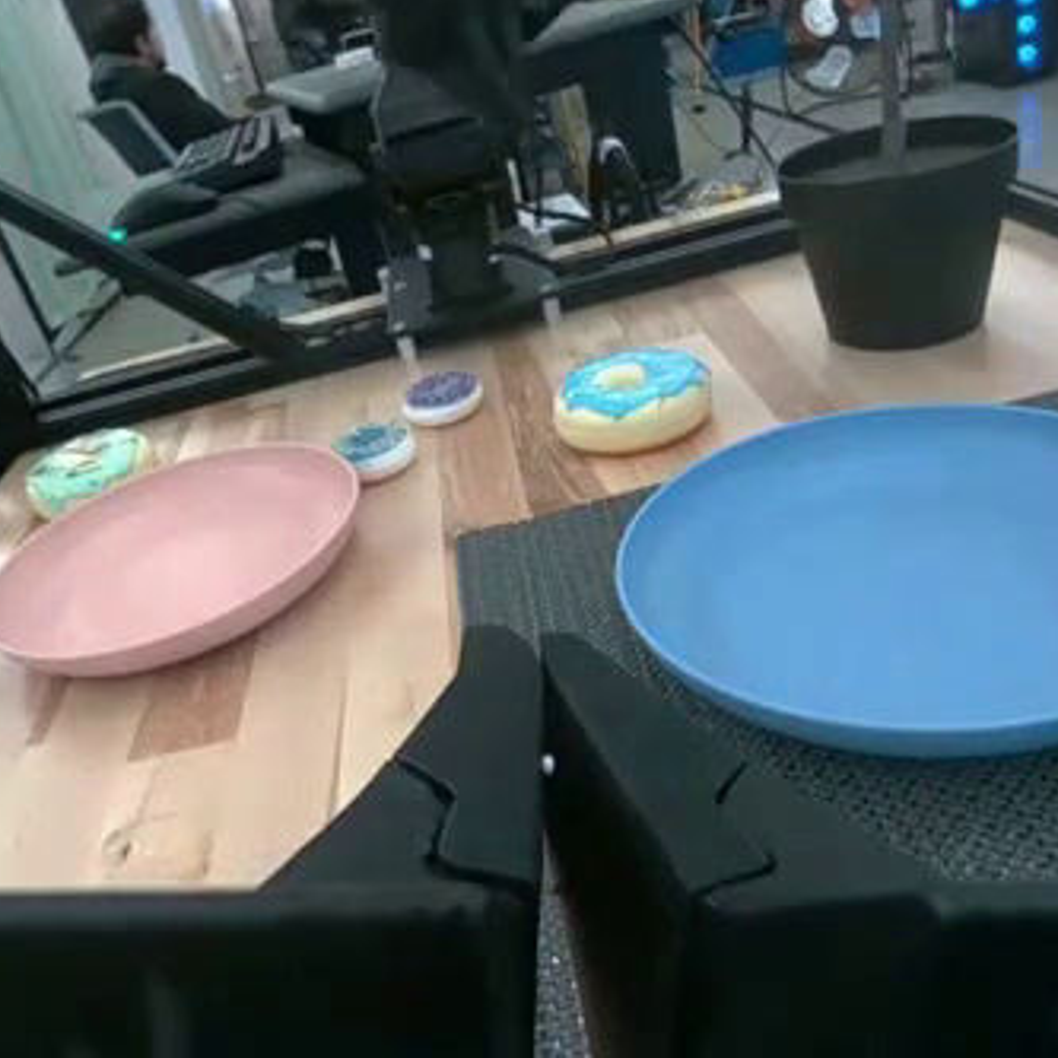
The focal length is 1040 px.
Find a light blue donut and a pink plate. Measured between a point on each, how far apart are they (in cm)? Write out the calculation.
Light blue donut: at (675, 373), depth ≈ 52.8 cm
Pink plate: at (189, 554), depth ≈ 53.9 cm
Gap in the image plane ≈ 26.7 cm
Depth gap = 53.9 − 52.8 = 1.1 cm
Distance = √(gap in the image plane² + depth gap²) = √(26.7² + 1.1²) = 26.7 cm
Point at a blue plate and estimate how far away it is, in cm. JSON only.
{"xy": [929, 579], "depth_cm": 36.1}
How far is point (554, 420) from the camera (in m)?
0.58
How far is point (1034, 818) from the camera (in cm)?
27.7
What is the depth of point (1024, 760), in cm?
29.5
